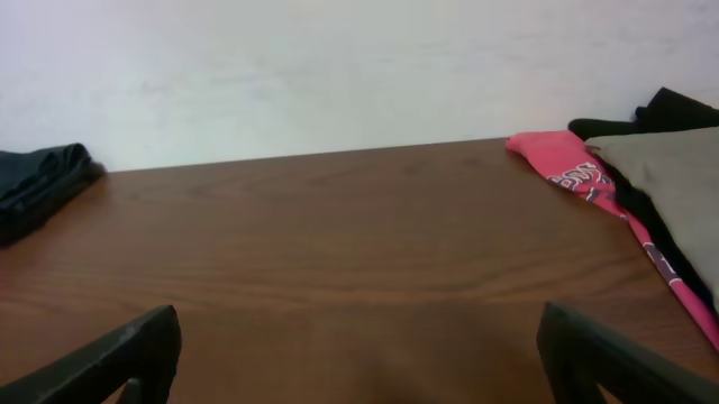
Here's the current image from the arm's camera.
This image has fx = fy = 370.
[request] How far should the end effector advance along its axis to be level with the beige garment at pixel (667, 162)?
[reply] 299 millimeters.
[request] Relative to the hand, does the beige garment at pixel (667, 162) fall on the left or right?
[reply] Right.
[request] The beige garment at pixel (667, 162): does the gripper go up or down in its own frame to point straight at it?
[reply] Down.
